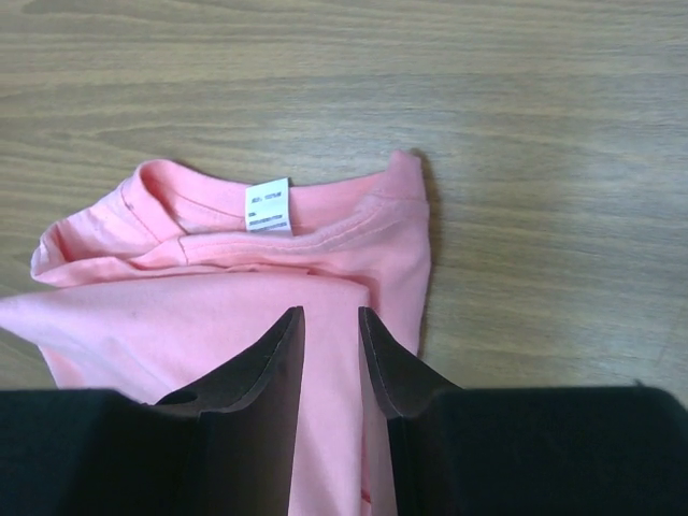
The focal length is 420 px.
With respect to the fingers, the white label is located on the left.
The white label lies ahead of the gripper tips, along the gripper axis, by 7.8 cm.
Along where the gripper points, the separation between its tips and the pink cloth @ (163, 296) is 5.4 cm.
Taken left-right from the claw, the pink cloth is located 9.5 cm left.
